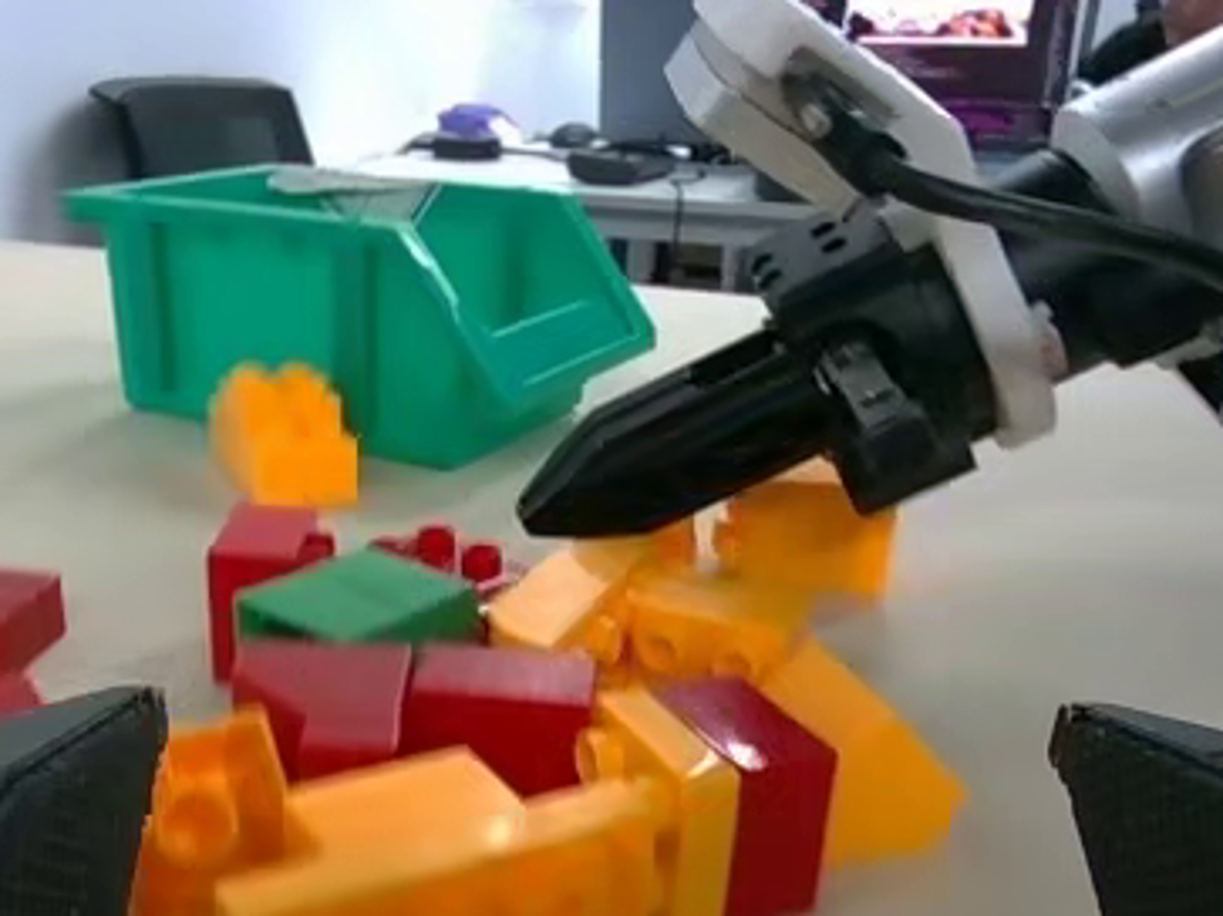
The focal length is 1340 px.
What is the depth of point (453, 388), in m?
0.450
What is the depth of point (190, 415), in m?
0.506
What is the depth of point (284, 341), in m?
0.472
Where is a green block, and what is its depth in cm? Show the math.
Position in the image: (365, 594)
Edge pixels: (240, 596), (473, 596)
Apparent size = 473 − 240 = 233 px
Physical size ≈ 4.8 cm
Distance from the camera = focal length × physical size / apparent size = 1340 × 4.8 / 233 = 27.6 cm
